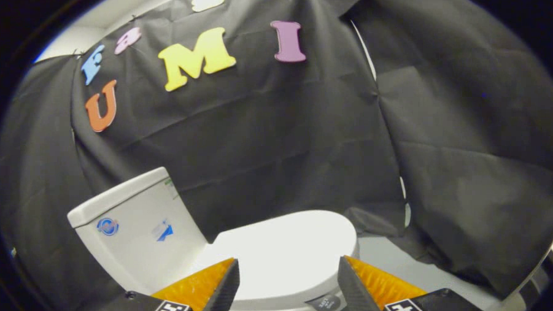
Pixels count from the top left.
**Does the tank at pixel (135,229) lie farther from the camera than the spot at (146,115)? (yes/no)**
No.

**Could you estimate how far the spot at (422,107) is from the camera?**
0.521 meters.

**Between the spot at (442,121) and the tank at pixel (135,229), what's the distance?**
0.922 meters.

